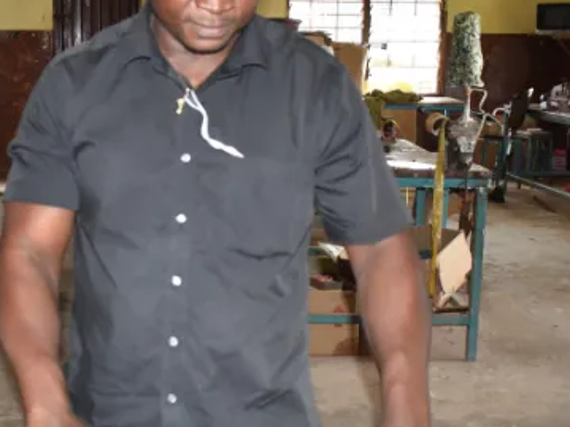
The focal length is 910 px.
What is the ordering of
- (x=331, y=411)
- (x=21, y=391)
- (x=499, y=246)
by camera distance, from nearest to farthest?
(x=21, y=391) < (x=331, y=411) < (x=499, y=246)

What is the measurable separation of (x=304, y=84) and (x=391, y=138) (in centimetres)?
390

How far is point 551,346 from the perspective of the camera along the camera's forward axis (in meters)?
4.67

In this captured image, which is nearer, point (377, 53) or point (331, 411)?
point (331, 411)

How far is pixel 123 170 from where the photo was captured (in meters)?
1.27

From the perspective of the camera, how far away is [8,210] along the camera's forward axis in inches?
51.0

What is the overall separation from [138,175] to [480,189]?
3.15 meters

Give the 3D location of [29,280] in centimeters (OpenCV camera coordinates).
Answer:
(-36, 10, 127)

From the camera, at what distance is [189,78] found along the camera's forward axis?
4.38ft

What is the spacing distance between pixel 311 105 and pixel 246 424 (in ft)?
1.56

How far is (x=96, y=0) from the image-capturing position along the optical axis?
9463 millimetres

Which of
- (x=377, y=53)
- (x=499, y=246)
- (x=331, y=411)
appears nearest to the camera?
(x=331, y=411)

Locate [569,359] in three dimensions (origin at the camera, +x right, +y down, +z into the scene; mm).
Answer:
(1320, 685, 4498)

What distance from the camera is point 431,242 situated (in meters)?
4.28

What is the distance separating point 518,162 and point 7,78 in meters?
5.42

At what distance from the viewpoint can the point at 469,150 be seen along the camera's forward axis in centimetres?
416

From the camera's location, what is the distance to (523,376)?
4237 millimetres

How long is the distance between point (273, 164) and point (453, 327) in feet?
12.7

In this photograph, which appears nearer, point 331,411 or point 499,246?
point 331,411

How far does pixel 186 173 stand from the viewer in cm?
127

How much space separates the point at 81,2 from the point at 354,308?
6.25 meters

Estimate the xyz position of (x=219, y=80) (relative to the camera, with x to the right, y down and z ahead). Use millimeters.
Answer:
(-95, -193, 1317)
